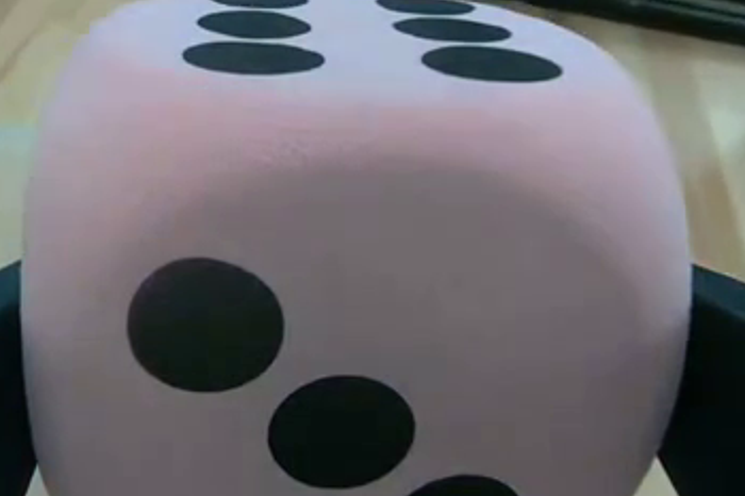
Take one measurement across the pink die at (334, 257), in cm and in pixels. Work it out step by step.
Physical size ≈ 7.5 cm
Edge pixels: (26, 257), (688, 257)
Apparent size = 688 - 26 = 662 px
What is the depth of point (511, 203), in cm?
6.9
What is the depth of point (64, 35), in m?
0.460
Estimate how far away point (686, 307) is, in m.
0.079
